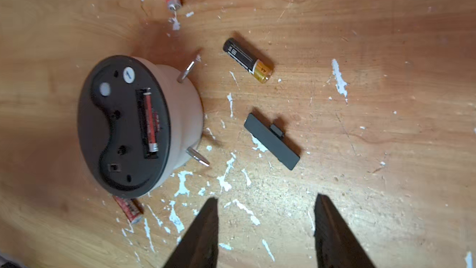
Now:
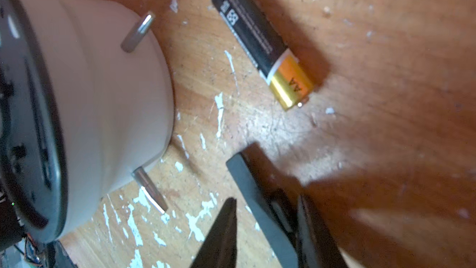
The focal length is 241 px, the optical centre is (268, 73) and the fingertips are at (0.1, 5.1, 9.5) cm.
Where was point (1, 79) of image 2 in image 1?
[109, 112]
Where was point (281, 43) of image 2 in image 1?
[255, 57]
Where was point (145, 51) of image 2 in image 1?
[186, 83]
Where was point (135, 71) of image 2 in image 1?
[185, 93]
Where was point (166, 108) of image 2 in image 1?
[200, 113]
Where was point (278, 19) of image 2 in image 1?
[251, 50]
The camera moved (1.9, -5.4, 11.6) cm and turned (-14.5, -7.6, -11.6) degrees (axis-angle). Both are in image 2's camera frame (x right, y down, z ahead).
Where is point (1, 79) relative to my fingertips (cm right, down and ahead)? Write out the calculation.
Same point in image 1: (109, 112)
Lens distortion: small
Without the rotation = (109, 112) rotated by (14.5, 7.6, 11.6) degrees = (152, 23)
Shift in x = 152 - 1 = 151 px
Pixels from centre = 152 - 268 = -116 px
Depth = (focal length * move right - pixels from centre * move ahead) / shift = (241 * 1.9 - (-116) * 11.6) / 151 = (457.9 - (-1345.6)) / 151 = 1803.5 / 151 = 11.9 cm
Right of the camera = (x - centre x) * depth / focal length = (1 - 268) * 11.9 / 241 = -13.2 cm
Down from the camera = (y - centre y) * depth / focal length = (79 - 73) * 11.9 / 241 = 0.3 cm
Offset = (right, down, depth) - fingertips = (-13.2, 0.3, 11.9) - (0.1, 5.1, 9.5) = (-13.3, -4.8, 2.4) cm
Between the fingers? no
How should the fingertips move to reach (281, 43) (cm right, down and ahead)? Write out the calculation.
Same point in image 1: (255, 57)
Lens distortion: small
Without the rotation = (255, 57) rotated by (14.5, 7.6, 11.6) degrees = (297, -6)
Shift in y = -6 - 43 = -49 px
Pixels from centre = -6 - 73 = -79 px
Depth = (focal length * move down - pixels from centre * move ahead) / shift = (241 * (-5.4) - (-79) * 11.6) / (-49) = (-1301.4 - (-916.4)) / (-49) = -385 / (-49) = 7.9 cm
Right of the camera = (x - centre x) * depth / focal length = (281 - 268) * 7.9 / 241 = 0.4 cm
Down from the camera = (y - centre y) * depth / focal length = (43 - 73) * 7.9 / 241 = -1.0 cm
Offset = (right, down, depth) - fingertips = (0.4, -1.0, 7.9) - (0.1, 5.1, 9.5) = (0.3, -6.1, -1.6) cm
Between the fingers? no
